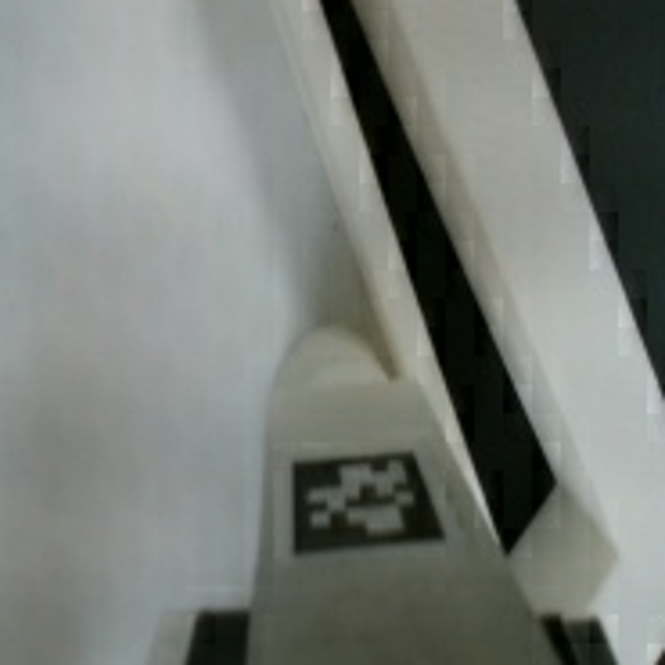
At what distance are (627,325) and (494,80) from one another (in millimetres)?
45

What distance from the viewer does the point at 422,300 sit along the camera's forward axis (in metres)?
0.151

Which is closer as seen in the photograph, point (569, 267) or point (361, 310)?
point (569, 267)

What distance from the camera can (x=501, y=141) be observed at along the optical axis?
0.393 feet

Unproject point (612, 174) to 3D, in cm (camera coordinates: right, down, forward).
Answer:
(7.5, -2.4, 15.3)

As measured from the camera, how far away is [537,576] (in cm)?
15.0

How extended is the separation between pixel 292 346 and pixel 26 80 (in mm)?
70

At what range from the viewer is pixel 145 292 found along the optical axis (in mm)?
138

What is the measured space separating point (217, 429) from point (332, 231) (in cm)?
4.1

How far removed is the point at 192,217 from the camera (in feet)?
0.452

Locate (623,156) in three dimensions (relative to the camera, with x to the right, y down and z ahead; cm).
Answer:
(7.8, -2.7, 15.3)

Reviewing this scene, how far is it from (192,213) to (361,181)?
0.042m

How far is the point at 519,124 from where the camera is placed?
0.393 feet

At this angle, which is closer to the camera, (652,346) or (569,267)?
(569,267)

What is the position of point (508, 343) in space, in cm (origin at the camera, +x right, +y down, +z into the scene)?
(4.4, 0.2, 14.1)

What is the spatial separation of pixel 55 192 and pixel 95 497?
0.043 meters

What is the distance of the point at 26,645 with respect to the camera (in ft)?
0.472

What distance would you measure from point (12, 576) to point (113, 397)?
0.036 meters

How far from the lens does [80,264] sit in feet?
0.446

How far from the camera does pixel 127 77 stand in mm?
132
